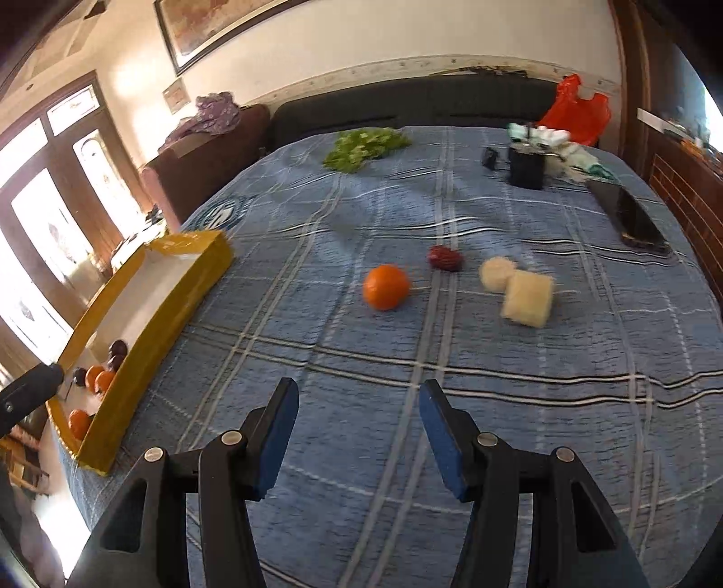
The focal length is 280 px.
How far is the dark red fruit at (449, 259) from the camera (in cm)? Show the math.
Actual span: about 3.1 cm
Endpoints: (427, 254), (463, 263)
Span in the image = sqrt((463 - 427)^2 + (263 - 254)^2) = 37 px
Depth = focal length * actual span / span in the image = 280 * 3.1 / 37 = 23.5 cm
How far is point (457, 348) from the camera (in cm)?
17.7
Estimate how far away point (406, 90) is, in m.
1.062
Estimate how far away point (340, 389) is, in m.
0.178
